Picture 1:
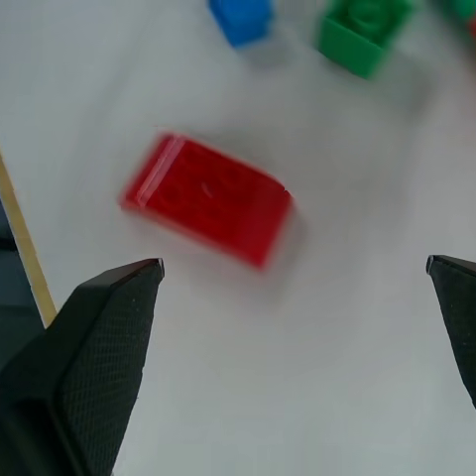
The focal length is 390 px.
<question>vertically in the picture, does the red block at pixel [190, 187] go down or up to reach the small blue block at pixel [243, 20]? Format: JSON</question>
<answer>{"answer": "up"}</answer>
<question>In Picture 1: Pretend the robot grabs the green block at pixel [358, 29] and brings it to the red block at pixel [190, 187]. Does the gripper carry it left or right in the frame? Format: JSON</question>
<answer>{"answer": "left"}</answer>
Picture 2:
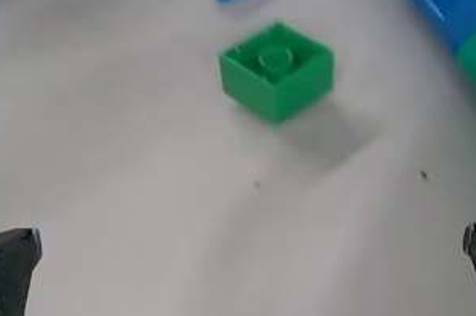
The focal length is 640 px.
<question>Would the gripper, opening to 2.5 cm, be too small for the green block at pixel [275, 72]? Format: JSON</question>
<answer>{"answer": true}</answer>
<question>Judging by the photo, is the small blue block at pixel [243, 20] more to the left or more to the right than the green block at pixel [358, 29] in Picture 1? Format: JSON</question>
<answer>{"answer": "left"}</answer>
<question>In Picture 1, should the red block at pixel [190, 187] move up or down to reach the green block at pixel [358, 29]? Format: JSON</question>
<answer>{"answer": "up"}</answer>
